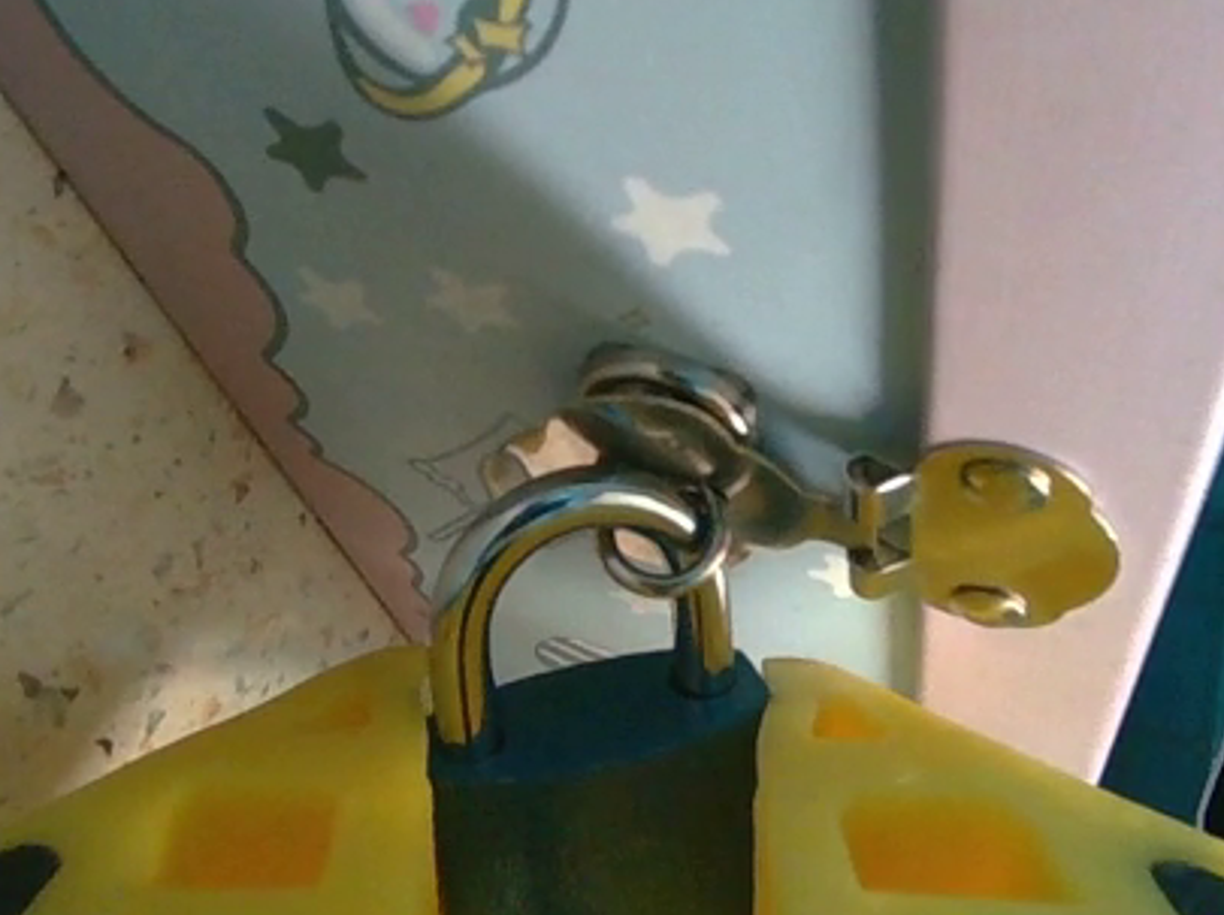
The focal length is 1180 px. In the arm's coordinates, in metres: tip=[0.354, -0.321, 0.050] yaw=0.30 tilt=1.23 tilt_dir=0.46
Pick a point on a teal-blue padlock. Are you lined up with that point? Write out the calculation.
Teal-blue padlock: at (590, 825)
Going straight down, the gripper lands at: (210, 630)
Error right in the image ≈ -0.014 m (measured in the arm's xy plane; from this camera angle, the point appears right of the landing spot)
Error up in the image ≈ 0.004 m
Image right, in the arm's axes = (cos(yaw), sin(yaw)) = (cos(0.30), sin(0.30)) = (0.955, 0.296)
Image up, in the arm's axes = (-sin(yaw), cos(yaw)) = (-0.296, 0.955)
Move = error right · image right + error up · image up = -0.014 · (0.955, 0.296) + 0.004 · (-0.296, 0.955) = (-0.015, 0.000) m
Goal = tip + move = (0.354, -0.321) + (-0.015, 0.000) = (0.339, -0.321) m
Distance to move = √((-0.015)² + 0.000²) = 0.015 m
Lined up (within 0.02 m)? 0.015 < 0.02, so yes
